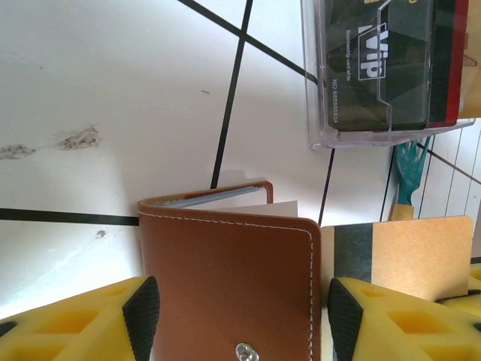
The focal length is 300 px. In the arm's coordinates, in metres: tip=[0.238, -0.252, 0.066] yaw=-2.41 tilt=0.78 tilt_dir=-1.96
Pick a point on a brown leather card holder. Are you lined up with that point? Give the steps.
Brown leather card holder: at (226, 286)
Spot straight below the gripper: (243, 290)
Gap right in the image ≈ -0.002 m
Gap up in the image ≈ -0.001 m
Image right, in the arm's axes = (cos(yaw), sin(yaw)) = (cos(-2.41), sin(-2.41)) = (-0.744, -0.668)
Image up, in the arm's axes = (-sin(yaw), cos(yaw)) = (0.668, -0.744)
Move = gap right × image right + gap up × image up = -0.002 × (-0.744, -0.668) + (-0.001) × (0.668, -0.744) = (0.001, 0.002) m
New position = tip + move = (0.238, -0.252) + (0.001, 0.002) = (0.239, -0.250) m
Length of the move = √(0.001² + 0.002²) = 0.002 m
Lined up (within 0.02 m)? 0.002 < 0.02, so yes
